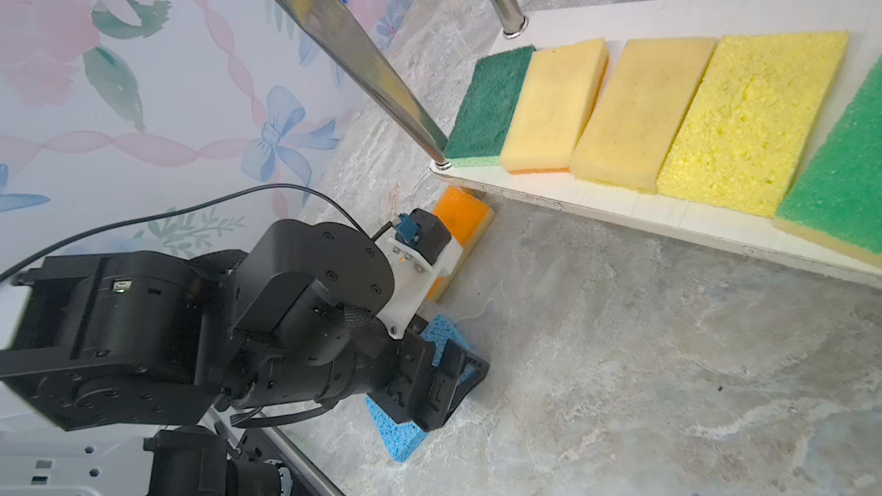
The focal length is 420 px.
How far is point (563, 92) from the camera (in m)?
0.364
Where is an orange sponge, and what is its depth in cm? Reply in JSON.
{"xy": [464, 212], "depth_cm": 46.4}
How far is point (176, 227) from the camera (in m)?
0.599
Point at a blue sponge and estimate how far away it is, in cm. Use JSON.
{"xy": [401, 443], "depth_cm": 40.1}
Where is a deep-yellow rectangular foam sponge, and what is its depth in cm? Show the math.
Pixel: (646, 94)
Edge pixels: (609, 183), (669, 38)
Span in the image = sqrt((669 - 609)**2 + (183 - 38)**2) = 157 px
True span ~ 11.9 cm
Depth = focal length * true span / span in the image = 420 * 11.9 / 157 = 31.8 cm
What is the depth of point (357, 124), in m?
0.690
